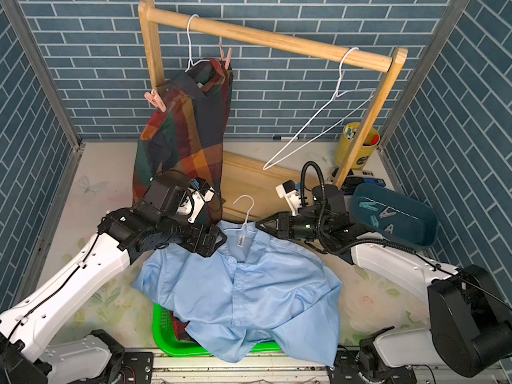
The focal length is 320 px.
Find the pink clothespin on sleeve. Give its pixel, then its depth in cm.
(154, 99), 66.4 cm
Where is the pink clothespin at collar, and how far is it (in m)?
(227, 58), 0.880 m
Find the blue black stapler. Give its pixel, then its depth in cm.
(348, 188), 106.7 cm
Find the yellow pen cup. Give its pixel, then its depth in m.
(351, 133), 1.083 m
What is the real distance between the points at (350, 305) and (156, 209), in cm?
61.3
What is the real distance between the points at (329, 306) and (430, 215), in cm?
50.9
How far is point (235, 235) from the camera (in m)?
0.864
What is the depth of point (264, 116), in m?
1.189
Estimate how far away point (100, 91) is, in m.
1.104
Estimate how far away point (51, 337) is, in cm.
43.6
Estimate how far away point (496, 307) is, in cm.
45.1
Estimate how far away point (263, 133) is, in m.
1.250
